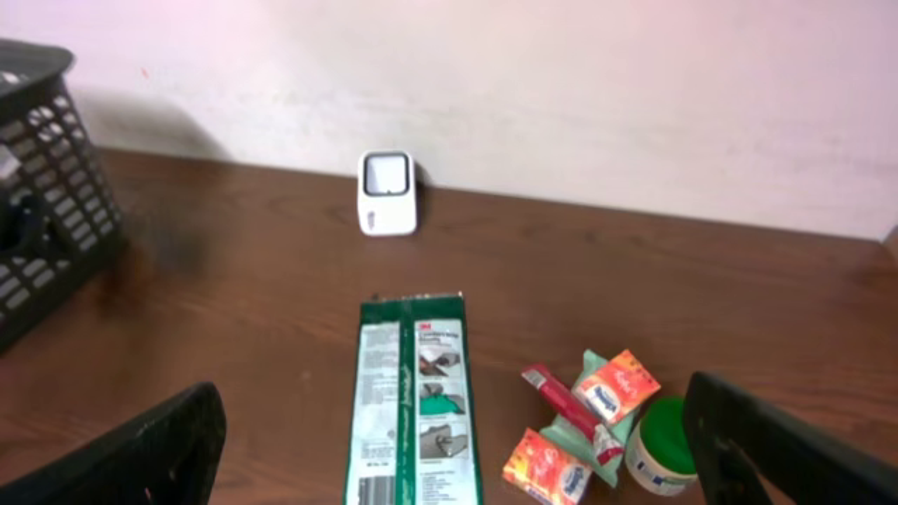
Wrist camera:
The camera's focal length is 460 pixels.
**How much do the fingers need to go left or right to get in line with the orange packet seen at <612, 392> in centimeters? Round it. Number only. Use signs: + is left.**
-17

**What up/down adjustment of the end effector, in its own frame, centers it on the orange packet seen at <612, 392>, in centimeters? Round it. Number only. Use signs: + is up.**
-26

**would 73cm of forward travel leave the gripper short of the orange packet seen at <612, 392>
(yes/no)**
No.

